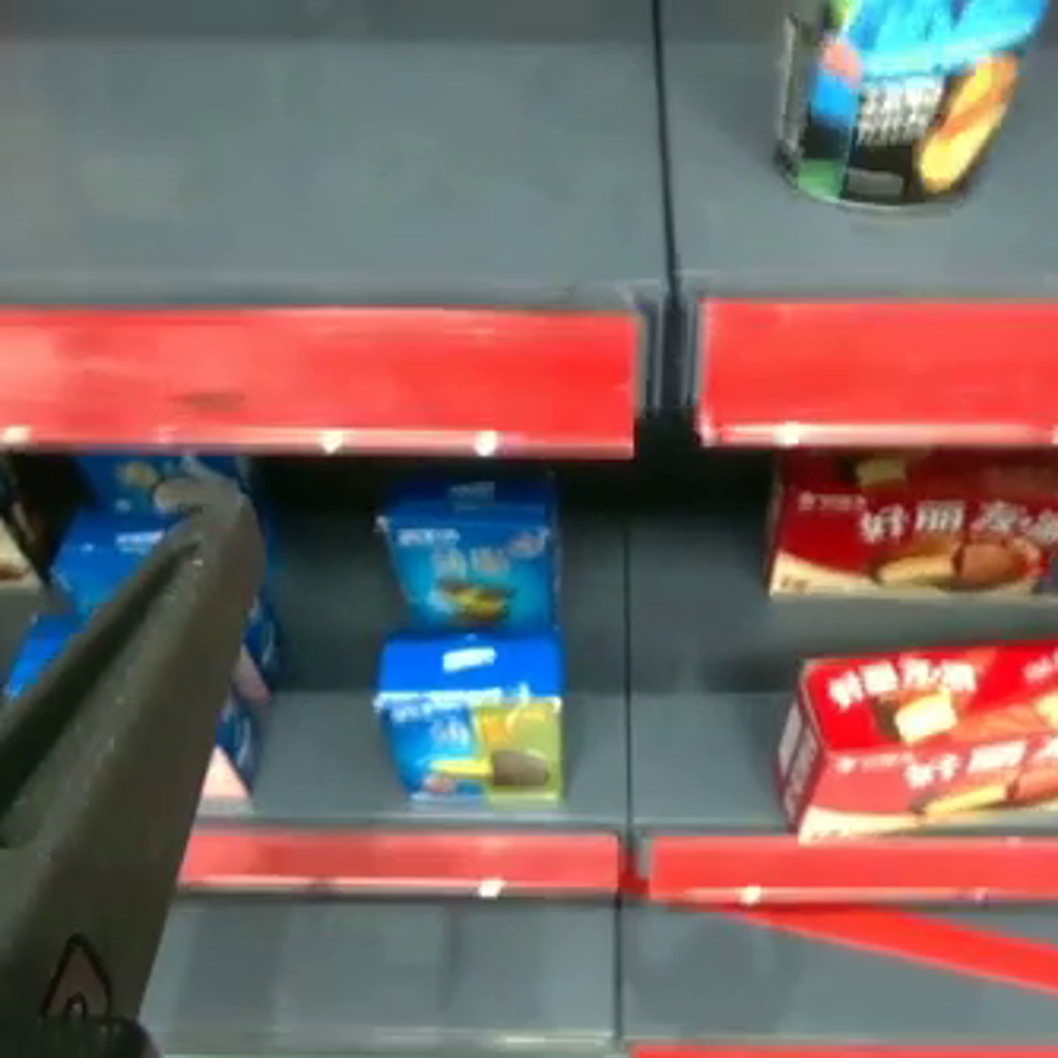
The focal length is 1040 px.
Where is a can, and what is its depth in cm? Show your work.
Location: (894, 64)
Edge pixels: (780, 102), (1008, 102)
Apparent size = 1008 - 780 = 228 px
True size ≈ 6.5 cm
Depth = focal length · true size / apparent size = 1040 · 6.5 / 228 = 29.6 cm
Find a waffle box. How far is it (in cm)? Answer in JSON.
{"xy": [936, 739], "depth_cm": 56.7}
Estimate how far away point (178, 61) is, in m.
0.383
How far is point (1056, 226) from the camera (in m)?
0.316
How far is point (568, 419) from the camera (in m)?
0.315
